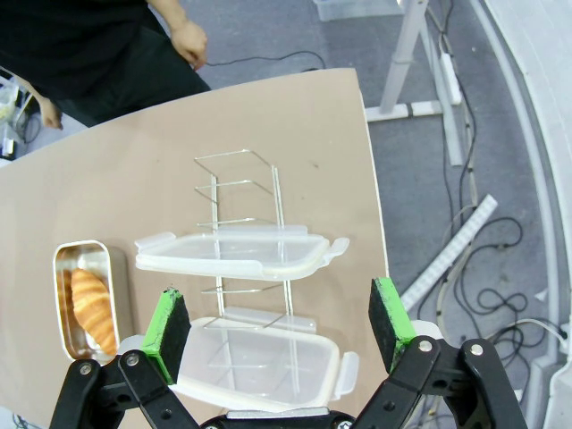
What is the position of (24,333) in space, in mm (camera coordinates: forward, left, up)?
(468, 538, -231)

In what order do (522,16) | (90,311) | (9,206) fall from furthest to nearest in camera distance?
1. (522,16)
2. (9,206)
3. (90,311)

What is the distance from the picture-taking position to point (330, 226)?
0.42 meters

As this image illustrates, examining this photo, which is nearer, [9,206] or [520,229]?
[9,206]

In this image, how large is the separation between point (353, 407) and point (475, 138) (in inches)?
50.64

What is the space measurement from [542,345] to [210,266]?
153.6 centimetres

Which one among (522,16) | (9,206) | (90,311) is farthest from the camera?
(522,16)

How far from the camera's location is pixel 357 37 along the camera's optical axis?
1396 millimetres

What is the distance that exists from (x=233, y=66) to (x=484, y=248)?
1.41 m

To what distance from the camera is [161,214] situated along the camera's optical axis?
0.46 m

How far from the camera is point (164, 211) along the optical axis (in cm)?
46.0

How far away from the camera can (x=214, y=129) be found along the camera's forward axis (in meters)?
0.47

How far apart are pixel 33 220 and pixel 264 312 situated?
1.631 feet

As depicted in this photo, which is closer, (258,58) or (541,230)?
(541,230)

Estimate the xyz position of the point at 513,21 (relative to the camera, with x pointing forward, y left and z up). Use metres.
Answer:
(1.182, -1.186, 1.054)

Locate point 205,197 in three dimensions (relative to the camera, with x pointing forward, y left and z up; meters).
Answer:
(0.454, 0.121, 0.031)

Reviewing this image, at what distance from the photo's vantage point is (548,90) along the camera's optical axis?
110.5 cm

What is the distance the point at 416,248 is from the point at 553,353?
0.90 meters

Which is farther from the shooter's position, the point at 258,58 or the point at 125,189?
the point at 258,58

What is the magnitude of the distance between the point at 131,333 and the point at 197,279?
148 mm

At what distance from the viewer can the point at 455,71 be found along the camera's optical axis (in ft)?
4.26

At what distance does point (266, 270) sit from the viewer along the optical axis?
26.1 cm

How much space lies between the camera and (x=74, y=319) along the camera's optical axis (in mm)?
446
